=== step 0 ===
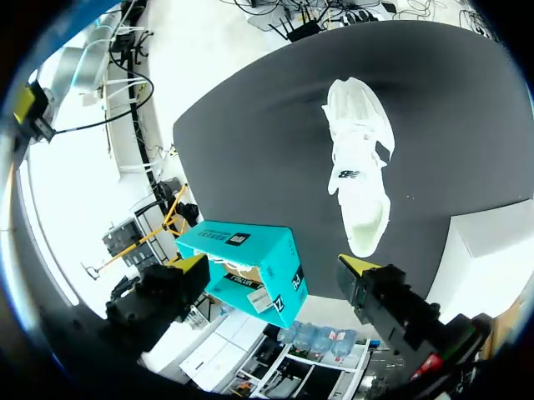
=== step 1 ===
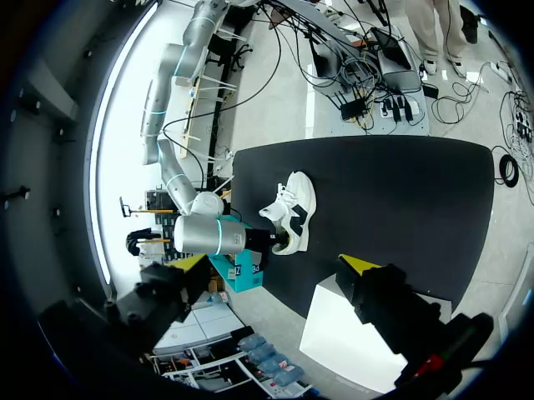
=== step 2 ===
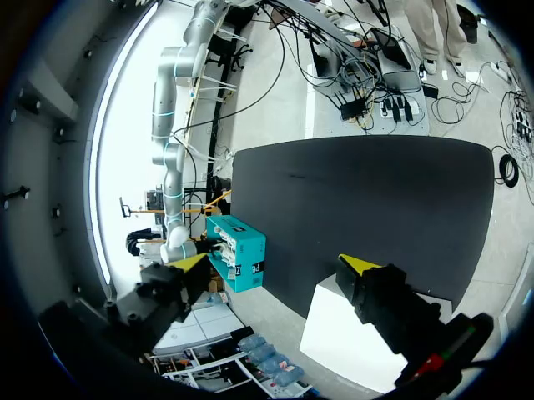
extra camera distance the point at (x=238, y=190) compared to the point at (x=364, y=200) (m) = 0.569
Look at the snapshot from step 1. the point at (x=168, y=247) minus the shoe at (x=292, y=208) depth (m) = 2.094
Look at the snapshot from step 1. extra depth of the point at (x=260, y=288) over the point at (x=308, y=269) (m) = 1.593
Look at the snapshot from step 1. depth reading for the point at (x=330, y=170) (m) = 0.527
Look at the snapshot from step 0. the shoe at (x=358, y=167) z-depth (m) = 0.175
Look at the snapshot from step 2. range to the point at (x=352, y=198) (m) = 0.470
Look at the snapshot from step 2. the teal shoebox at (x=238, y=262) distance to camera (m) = 0.717
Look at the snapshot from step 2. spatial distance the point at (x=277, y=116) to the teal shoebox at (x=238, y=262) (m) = 1.722
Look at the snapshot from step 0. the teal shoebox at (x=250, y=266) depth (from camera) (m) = 0.343
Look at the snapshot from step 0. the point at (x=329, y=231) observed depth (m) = 0.395
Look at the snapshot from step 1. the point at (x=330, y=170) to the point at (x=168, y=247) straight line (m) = 3.095
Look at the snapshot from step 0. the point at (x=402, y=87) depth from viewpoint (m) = 0.193
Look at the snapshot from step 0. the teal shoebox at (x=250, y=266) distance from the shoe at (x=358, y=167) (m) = 0.281
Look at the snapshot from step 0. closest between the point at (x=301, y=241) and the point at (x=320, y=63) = point at (x=320, y=63)
